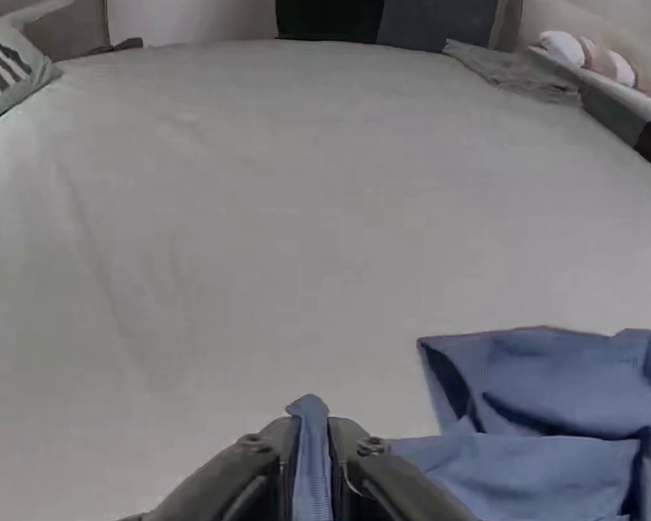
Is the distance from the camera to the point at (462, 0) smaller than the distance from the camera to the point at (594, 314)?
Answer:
No
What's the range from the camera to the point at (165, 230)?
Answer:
0.30 m
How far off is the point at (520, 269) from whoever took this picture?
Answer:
0.30 m
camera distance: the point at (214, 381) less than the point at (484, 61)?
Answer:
Yes
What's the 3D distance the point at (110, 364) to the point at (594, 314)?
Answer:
0.39 m
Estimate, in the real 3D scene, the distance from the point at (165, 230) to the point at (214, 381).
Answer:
0.16 m
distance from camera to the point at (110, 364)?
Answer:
0.21 m
